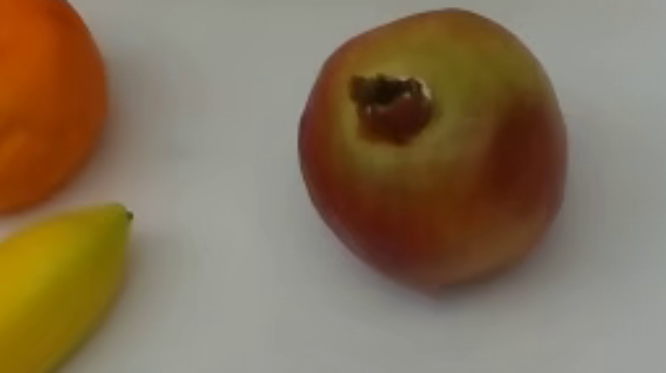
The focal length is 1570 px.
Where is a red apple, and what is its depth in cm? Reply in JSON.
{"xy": [429, 126], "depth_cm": 39.6}
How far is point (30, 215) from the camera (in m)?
0.482
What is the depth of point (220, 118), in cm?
50.4
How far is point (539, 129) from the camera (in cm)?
41.2
